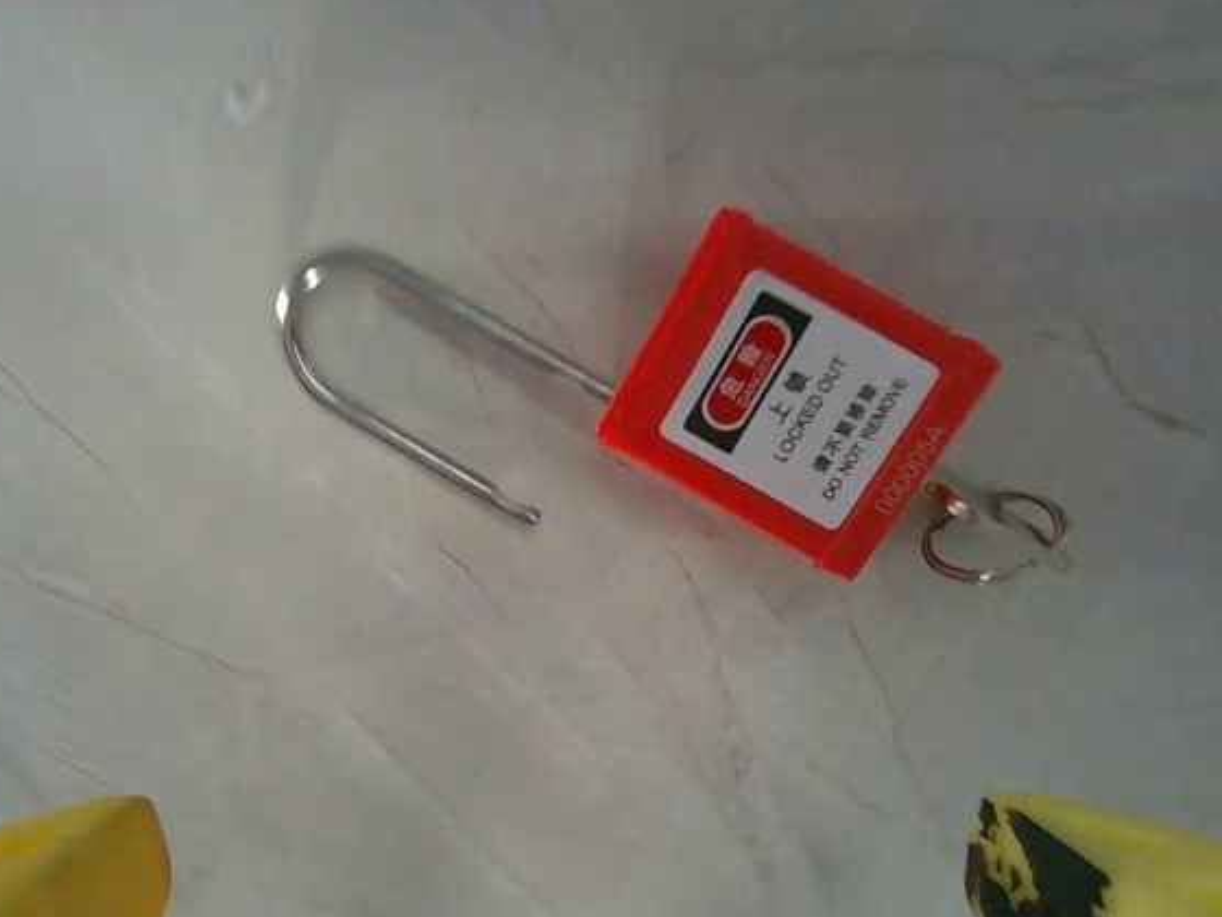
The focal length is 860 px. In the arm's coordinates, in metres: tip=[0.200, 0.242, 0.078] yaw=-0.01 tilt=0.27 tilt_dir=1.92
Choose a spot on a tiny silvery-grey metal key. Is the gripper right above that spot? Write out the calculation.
Tiny silvery-grey metal key: at (1009, 542)
Where the gripper would land: (597, 637)
Offset right in the picture ~ 0.069 m
Offset up in the picture ~ 0.020 m
Picture right, in the arm's axes = (cos(yaw), sin(yaw)) = (cos(-0.01), sin(-0.01)) = (1.000, -0.010)
Picture up, in the arm's axes = (-sin(yaw), cos(yaw)) = (0.010, 1.000)
Move = offset right * picture right + offset up * picture up = 0.069 * (1.000, -0.010) + 0.020 * (0.010, 1.000) = (0.069, 0.019) m
Target = tip + move = (0.200, 0.242) + (0.069, 0.019) = (0.269, 0.261) m
Distance to move = sqrt(0.069**2 + 0.019**2) = 0.072 m
Lined up (within 0.02 m)? 0.072 >= 0.02, so no
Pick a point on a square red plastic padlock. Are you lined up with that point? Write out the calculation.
Square red plastic padlock: at (801, 396)
Where the gripper would land: (597, 637)
Offset right in the picture ~ 0.031 m
Offset up in the picture ~ 0.045 m
Picture right, in the arm's axes = (cos(yaw), sin(yaw)) = (cos(-0.01), sin(-0.01)) = (1.000, -0.010)
Picture up, in the arm's axes = (-sin(yaw), cos(yaw)) = (0.010, 1.000)
Move = offset right * picture right + offset up * picture up = 0.031 * (1.000, -0.010) + 0.045 * (0.010, 1.000) = (0.031, 0.045) m
Target = tip + move = (0.200, 0.242) + (0.031, 0.045) = (0.231, 0.287) m
Distance to move = sqrt(0.031**2 + 0.045**2) = 0.055 m
Lined up (within 0.02 m)? 0.055 >= 0.02, so no
